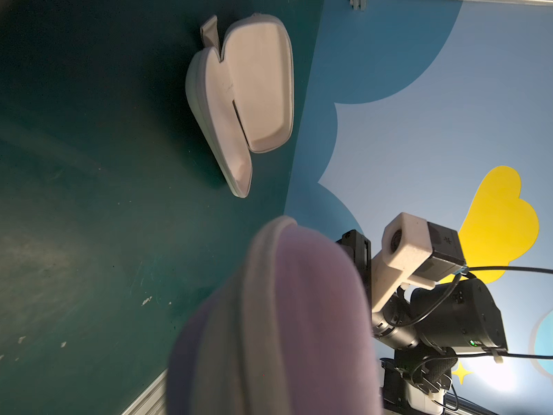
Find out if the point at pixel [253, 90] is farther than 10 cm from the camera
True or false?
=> true
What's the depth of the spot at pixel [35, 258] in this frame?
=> ~16.1 cm
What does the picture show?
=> A pale open case on a dark green surface, with a robotic device in front of a blue decorated background and a blurry purple and grey object up close.
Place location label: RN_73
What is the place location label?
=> RN_73
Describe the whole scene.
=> An open, pale case that looks like a glasses case lies on a dark green surface. Beside the surface is a blue wall or panel with cloud shapes and a yellow heart-like shape, with a black and white robotic device and cables in front of it. A blurry purple and grey rounded object fills the near foreground.
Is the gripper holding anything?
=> No held object is plainly visible; the blurry purple and grey shape up close may be part of the gripper itself.
